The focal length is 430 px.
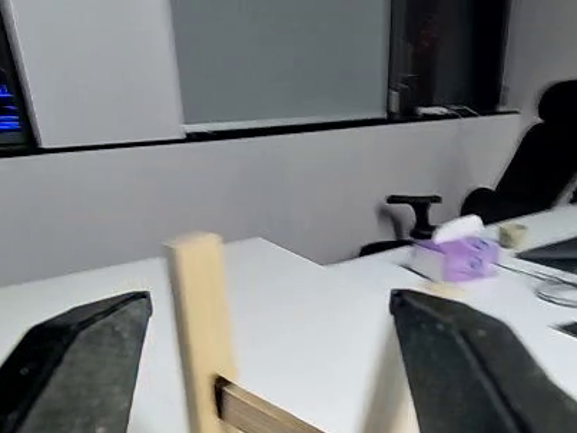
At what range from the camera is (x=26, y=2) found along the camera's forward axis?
126.0 cm

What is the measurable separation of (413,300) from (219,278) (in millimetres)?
196

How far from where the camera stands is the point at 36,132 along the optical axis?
4.313 ft

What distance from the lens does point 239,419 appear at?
0.815ft

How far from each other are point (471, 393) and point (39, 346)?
0.068 metres

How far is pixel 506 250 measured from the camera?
86.7cm

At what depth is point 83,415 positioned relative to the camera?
67 millimetres

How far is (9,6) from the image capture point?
4.084ft

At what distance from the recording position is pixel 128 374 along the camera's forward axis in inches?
3.35

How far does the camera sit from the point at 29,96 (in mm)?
1294

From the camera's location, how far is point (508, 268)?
78.5cm

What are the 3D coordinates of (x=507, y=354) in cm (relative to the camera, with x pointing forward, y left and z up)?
(6.4, -3.3, -2.1)

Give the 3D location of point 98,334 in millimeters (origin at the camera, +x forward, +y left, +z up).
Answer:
(74, 33, -21)

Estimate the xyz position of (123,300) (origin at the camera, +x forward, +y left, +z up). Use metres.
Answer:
(0.088, 0.034, -0.017)
